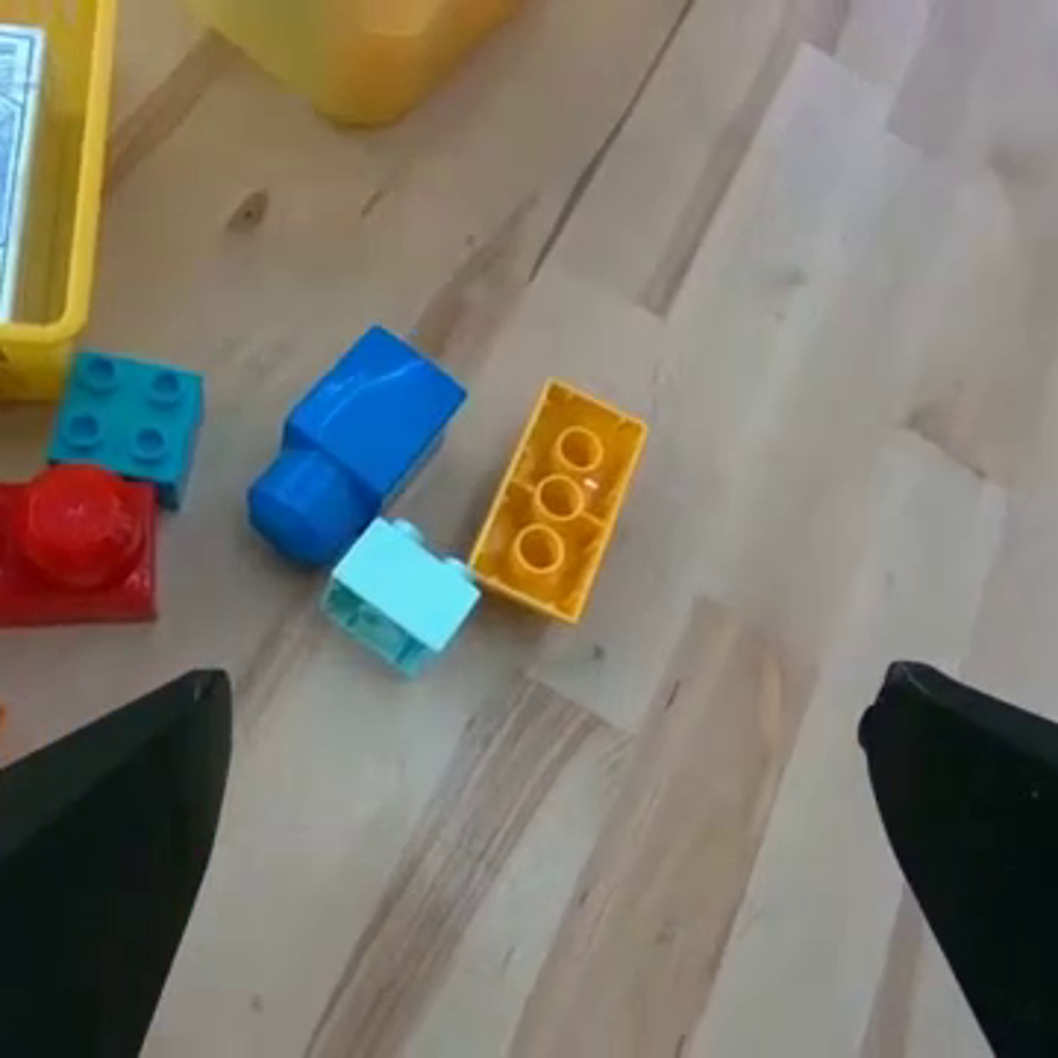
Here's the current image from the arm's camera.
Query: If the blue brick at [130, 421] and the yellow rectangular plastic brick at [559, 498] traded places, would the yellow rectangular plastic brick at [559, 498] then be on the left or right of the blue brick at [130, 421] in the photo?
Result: left
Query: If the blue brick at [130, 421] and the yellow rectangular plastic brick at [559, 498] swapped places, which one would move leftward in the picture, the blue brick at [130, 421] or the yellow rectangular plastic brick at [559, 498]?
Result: the yellow rectangular plastic brick
